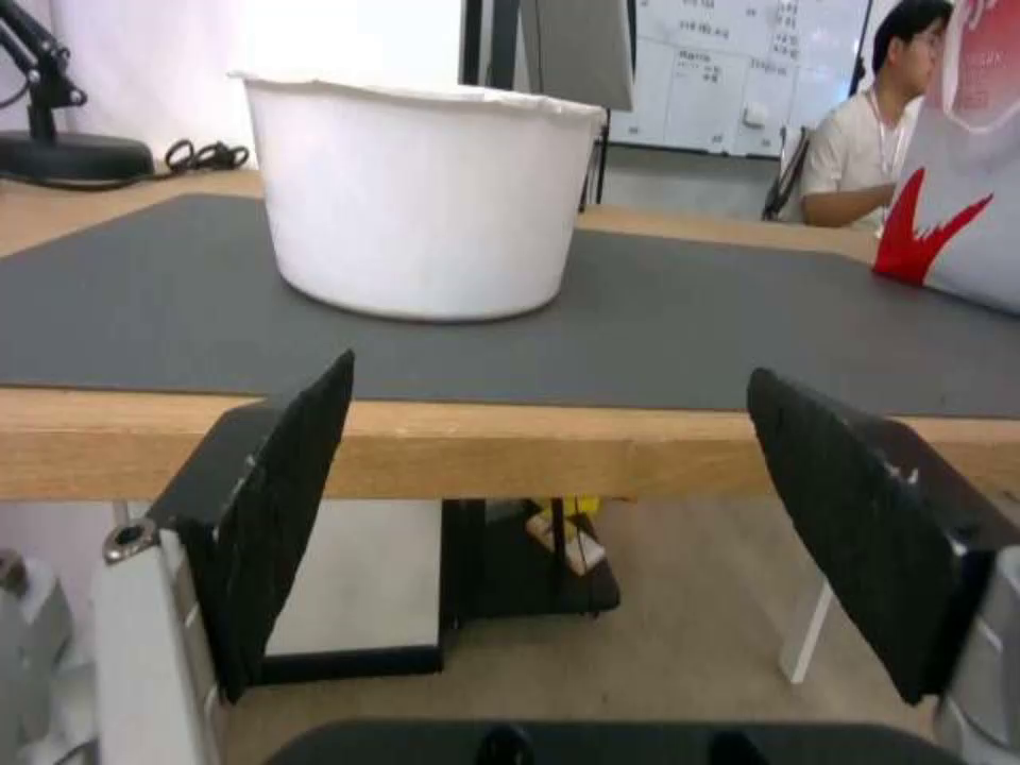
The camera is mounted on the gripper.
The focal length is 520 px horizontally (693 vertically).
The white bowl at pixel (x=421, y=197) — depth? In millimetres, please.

Looks like 269 mm.

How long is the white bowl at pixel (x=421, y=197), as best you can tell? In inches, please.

Somewhere around 7.4 in.

